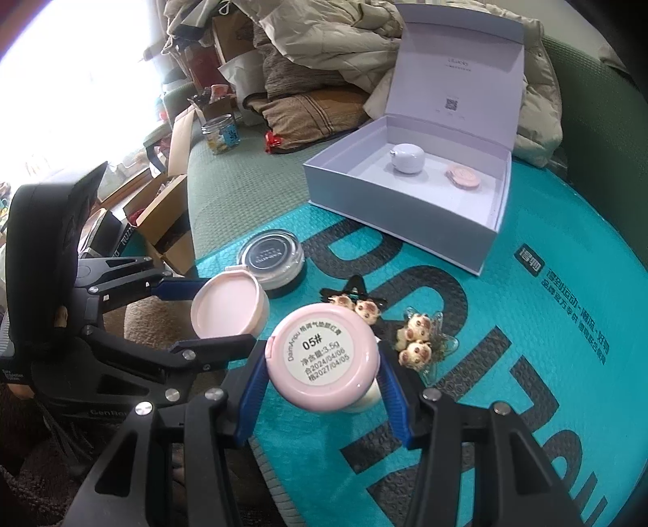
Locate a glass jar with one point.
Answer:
(221,136)

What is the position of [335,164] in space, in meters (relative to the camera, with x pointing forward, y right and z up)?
(0.304, 0.018, 0.151)

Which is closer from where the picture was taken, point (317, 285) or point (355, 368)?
point (355, 368)

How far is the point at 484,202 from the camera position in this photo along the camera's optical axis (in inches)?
10.43

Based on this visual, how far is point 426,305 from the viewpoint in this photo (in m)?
0.206

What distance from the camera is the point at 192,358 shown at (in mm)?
114

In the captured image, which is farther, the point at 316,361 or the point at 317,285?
the point at 317,285

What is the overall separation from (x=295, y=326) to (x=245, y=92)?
0.641 metres

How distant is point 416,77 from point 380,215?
286mm

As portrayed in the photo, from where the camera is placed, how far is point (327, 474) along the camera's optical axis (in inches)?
5.51

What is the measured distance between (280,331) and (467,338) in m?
0.164

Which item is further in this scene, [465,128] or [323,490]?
[465,128]

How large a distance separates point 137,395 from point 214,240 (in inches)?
10.05

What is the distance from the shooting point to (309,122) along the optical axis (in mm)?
409

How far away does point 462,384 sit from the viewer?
0.529 ft

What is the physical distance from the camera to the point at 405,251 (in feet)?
0.795

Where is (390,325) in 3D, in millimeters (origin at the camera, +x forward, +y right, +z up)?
(202, 57, -39)

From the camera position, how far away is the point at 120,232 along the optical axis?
0.689 m
